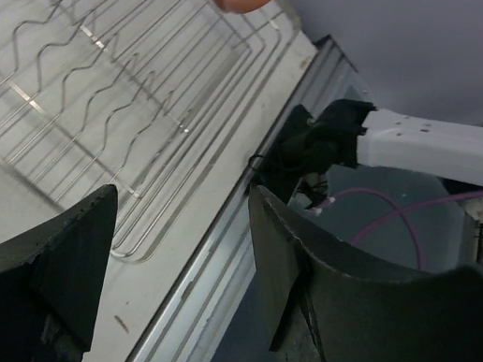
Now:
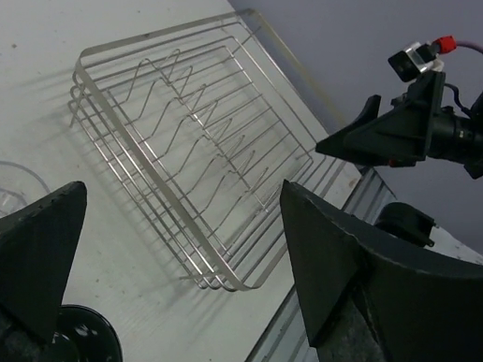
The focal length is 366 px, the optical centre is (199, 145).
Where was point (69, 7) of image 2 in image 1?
out of view
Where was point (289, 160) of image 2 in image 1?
[222, 52]
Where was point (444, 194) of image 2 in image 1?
[408, 64]
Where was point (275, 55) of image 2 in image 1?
out of view
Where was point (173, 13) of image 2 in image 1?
out of view
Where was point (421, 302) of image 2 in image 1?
on the gripper
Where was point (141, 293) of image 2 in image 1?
hidden
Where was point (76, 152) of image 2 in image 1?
out of view
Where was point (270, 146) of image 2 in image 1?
[196, 38]
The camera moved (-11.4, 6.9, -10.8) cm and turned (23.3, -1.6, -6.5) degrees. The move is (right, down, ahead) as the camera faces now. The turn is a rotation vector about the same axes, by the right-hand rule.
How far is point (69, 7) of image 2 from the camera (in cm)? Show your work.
Same point in image 1: out of view, so can't triangulate
Depth ≈ 55.8 cm
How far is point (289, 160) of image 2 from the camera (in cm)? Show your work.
Same point in image 1: (222, 52)
Lens distortion: small
Corrected for the turn = (222, 52) rotated by (-23.3, 1.6, 6.5) degrees = (234, 207)
Shift in x = 234 - 289 = -55 px
Pixels from centre = 234 - 199 = 35 px
Depth = (focal length * move right - pixels from centre * move ahead) / shift = (366 * (-11.4) - 35 * (-10.8)) / (-55) = (-4172.4 - (-378)) / (-55) = -3794.4 / (-55) = 69.0 cm
